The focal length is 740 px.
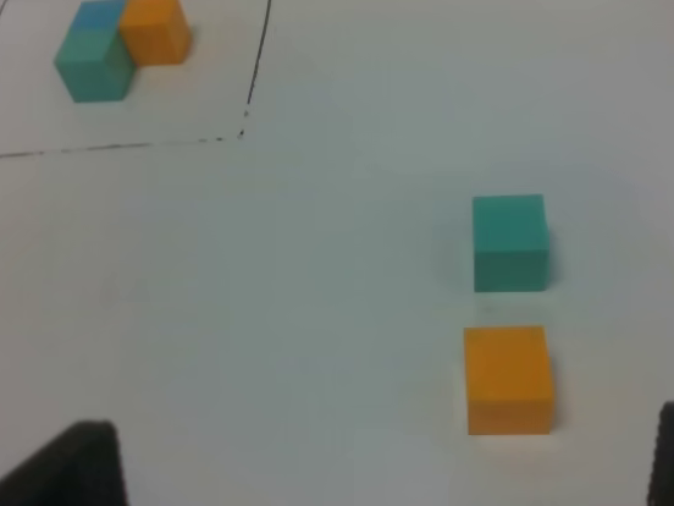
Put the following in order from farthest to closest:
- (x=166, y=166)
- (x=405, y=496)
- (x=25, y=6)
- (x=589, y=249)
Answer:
(x=25, y=6)
(x=166, y=166)
(x=589, y=249)
(x=405, y=496)

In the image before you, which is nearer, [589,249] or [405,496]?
[405,496]

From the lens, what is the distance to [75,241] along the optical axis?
480 mm

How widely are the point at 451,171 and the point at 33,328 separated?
0.886ft

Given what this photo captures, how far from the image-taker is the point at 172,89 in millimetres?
563

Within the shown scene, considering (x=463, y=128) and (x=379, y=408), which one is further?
(x=463, y=128)

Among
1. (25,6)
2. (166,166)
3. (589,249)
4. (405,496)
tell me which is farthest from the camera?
(25,6)

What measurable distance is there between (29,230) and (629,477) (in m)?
0.384

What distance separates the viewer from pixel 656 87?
501 mm

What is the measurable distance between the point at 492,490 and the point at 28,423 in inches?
9.56

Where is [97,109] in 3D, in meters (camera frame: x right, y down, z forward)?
(-0.177, -0.106, 0.559)

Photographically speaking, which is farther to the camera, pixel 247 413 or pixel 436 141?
pixel 436 141

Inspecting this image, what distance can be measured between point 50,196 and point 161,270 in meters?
0.111

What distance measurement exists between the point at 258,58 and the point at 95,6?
0.124m

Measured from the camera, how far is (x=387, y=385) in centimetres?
38.8

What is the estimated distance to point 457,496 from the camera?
0.347 m

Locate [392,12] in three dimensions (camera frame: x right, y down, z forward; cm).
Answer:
(4.4, -18.9, 59.0)

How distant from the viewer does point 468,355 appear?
35.5cm

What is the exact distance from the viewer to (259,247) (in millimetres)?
458

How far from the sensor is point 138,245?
472mm

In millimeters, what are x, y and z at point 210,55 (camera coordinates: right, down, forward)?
(-98, -153, 584)

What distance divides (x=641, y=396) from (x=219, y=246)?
0.836 feet

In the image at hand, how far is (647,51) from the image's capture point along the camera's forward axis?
1.719ft
